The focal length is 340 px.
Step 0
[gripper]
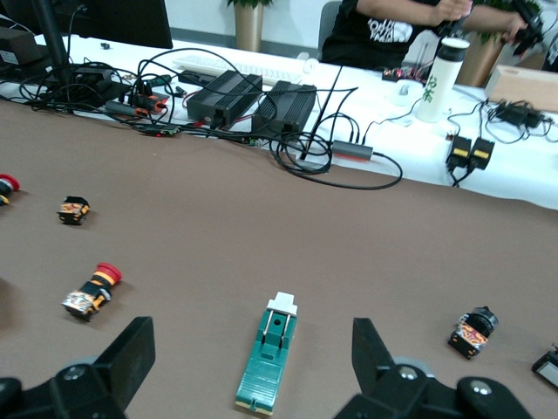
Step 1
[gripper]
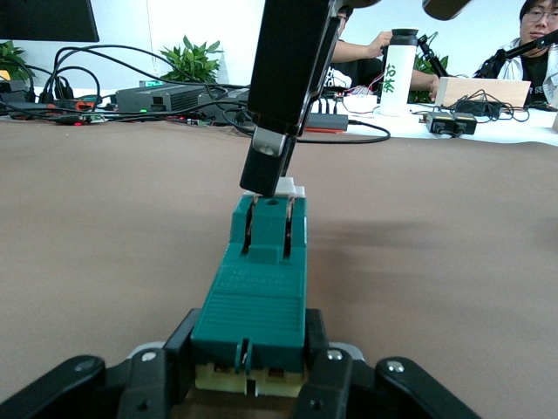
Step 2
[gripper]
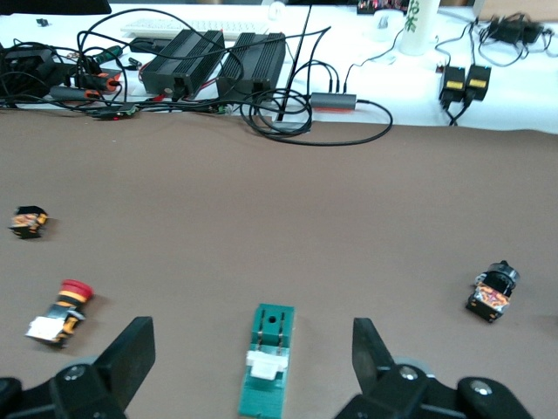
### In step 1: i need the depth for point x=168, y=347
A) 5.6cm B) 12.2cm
B)

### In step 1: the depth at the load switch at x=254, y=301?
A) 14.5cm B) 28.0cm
A)

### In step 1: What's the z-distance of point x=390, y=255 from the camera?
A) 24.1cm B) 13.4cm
A)

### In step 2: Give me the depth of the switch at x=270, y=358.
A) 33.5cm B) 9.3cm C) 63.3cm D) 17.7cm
A)

